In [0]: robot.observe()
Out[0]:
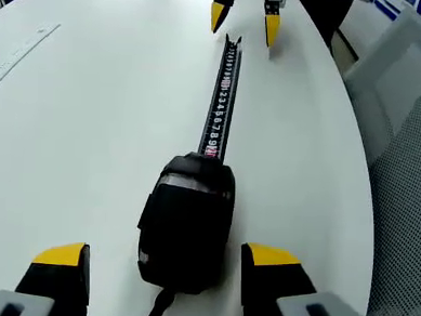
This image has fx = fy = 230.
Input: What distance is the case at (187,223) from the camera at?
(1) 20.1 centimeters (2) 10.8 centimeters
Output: (2) 10.8 centimeters
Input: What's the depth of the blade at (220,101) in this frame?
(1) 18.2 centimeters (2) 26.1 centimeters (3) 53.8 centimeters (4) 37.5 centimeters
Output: (2) 26.1 centimeters
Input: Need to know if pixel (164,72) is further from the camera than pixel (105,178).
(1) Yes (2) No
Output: (1) Yes
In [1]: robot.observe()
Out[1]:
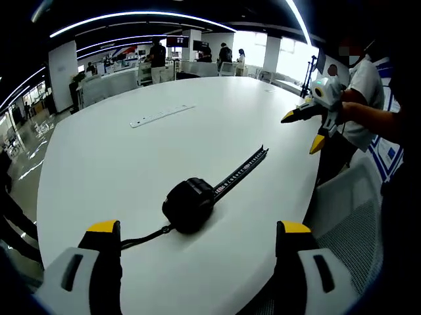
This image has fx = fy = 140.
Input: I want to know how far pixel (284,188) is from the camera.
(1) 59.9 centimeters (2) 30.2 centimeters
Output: (2) 30.2 centimeters
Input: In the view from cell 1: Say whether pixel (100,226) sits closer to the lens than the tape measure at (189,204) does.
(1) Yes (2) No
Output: (1) Yes
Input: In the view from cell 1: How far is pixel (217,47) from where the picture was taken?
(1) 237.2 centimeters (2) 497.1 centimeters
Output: (2) 497.1 centimeters
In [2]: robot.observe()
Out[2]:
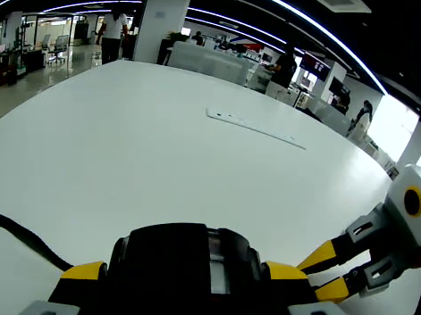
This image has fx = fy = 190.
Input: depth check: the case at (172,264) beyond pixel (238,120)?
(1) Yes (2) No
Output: (2) No
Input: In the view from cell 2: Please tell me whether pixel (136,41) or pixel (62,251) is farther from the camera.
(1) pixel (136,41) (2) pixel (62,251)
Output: (1) pixel (136,41)
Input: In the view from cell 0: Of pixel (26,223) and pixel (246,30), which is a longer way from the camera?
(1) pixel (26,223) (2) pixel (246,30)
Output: (2) pixel (246,30)
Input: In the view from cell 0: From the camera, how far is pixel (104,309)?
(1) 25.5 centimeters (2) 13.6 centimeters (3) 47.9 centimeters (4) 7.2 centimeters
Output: (2) 13.6 centimeters
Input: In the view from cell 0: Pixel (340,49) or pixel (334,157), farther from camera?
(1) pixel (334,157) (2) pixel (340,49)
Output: (2) pixel (340,49)
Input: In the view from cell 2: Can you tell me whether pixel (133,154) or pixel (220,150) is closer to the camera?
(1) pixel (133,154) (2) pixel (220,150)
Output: (1) pixel (133,154)
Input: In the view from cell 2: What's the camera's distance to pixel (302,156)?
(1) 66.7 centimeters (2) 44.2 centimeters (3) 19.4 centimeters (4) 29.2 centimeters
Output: (2) 44.2 centimeters
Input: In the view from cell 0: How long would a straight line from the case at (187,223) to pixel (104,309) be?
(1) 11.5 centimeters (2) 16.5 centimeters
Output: (1) 11.5 centimeters
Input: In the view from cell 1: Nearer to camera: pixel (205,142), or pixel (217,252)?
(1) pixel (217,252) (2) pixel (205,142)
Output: (1) pixel (217,252)
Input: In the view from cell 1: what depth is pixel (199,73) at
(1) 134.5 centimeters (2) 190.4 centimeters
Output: (2) 190.4 centimeters
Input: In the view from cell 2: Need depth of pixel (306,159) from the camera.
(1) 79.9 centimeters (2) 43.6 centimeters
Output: (2) 43.6 centimeters
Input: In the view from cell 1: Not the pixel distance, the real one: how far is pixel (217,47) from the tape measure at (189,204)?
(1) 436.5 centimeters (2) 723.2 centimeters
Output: (2) 723.2 centimeters
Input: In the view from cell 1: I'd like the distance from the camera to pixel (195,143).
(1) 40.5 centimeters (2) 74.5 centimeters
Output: (1) 40.5 centimeters
